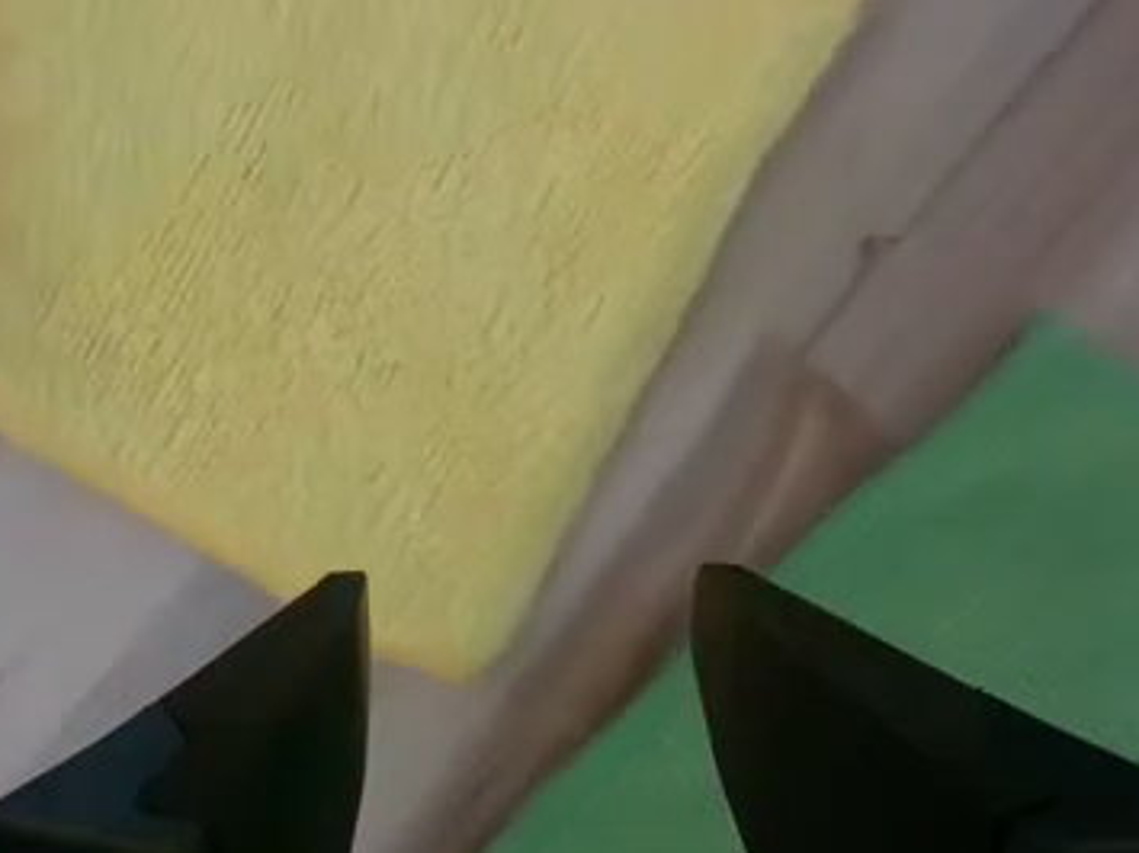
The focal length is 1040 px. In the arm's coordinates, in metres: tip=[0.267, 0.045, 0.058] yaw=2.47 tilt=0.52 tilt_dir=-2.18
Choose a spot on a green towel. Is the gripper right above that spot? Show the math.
Green towel: pixel (1073, 553)
Where the gripper would land: (506, 614)
Error right in the picture ≈ 0.093 m
Error up in the picture ≈ 0.010 m
Picture right, in the arm's axes = (cos(yaw), sin(yaw)) = (cos(2.47), sin(2.47)) = (-0.783, 0.622)
Picture up, in the arm's axes = (-sin(yaw), cos(yaw)) = (-0.622, -0.783)
Move = error right * picture right + error up * picture up = 0.093 * (-0.783, 0.622) + 0.010 * (-0.622, -0.783) = (-0.079, 0.050) m
New position = tip + move = (0.267, 0.045) + (-0.079, 0.050) = (0.188, 0.095) m
Length of the move = sqrt((-0.079)^2 + 0.050^2) = 0.093 m
Lined up (within 0.02 m)? 0.093 >= 0.02, so no
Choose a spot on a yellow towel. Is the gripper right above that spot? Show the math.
Yellow towel: pixel (280, 123)
Where the gripper would land: (506, 614)
Error right in the picture ≈ -0.040 m
Error up in the picture ≈ 0.089 m
Picture right, in the arm's axes = (cos(yaw), sin(yaw)) = (cos(2.47), sin(2.47)) = (-0.783, 0.622)
Picture up, in the arm's axes = (-sin(yaw), cos(yaw)) = (-0.622, -0.783)
Move = error right * picture right + error up * picture up = -0.040 * (-0.783, 0.622) + 0.089 * (-0.622, -0.783) = (-0.024, -0.095) m
New position = tip + move = (0.267, 0.045) + (-0.024, -0.095) = (0.243, -0.050) m
Length of the move = sqrt((-0.024)^2 + (-0.095)^2) = 0.098 m
Lined up (within 0.02 m)? 0.098 >= 0.02, so no
